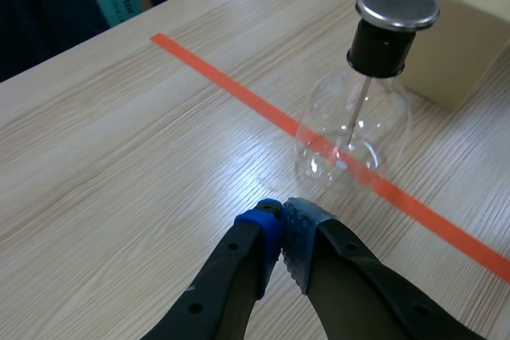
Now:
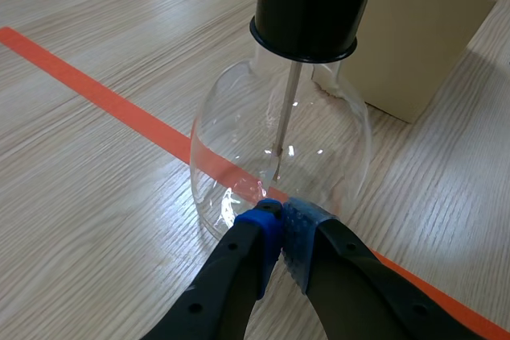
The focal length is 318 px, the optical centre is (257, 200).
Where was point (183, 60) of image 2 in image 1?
[281, 58]
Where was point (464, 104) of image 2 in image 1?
[504, 97]
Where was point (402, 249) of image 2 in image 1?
[431, 197]
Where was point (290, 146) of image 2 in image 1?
[362, 120]
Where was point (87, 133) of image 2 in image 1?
[221, 109]
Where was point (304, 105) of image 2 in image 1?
[371, 99]
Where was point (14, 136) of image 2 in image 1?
[177, 109]
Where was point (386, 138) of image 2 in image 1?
[431, 122]
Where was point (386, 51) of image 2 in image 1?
[437, 57]
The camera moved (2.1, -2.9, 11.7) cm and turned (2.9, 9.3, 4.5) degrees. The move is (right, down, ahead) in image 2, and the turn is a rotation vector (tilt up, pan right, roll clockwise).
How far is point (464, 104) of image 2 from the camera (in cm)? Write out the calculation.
In image 1: (504, 97)
Lens distortion: small
With the camera's turn undone = (504, 97) rotated by (-2.9, -9.3, -4.5) degrees = (420, 109)
Disparity in x = 420 − 464 = -44 px
Pixels from centre = 420 − 257 = 163 px
Depth = (focal length × move right − pixels from centre × move ahead) / disparity = (318 × 2.1 − 163 × 11.7) / (-44) = (667.8 − 1907.1) / (-44) = -1239.3 / (-44) = 28.2 cm
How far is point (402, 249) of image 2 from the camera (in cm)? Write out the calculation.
In image 1: (431, 197)
Lens distortion: small
With the camera's turn undone = (431, 197) rotated by (-2.9, -9.3, -4.5) degrees = (369, 202)
Disparity in y = 202 − 249 = -47 px
Pixels from centre = 202 − 200 = 2 px
Depth = (focal length × move down − pixels from centre × move ahead) / disparity = (318 × (-2.9) − 2 × 11.7) / (-47) = (-922.2 − 23.4) / (-47) = -945.6 / (-47) = 20.1 cm
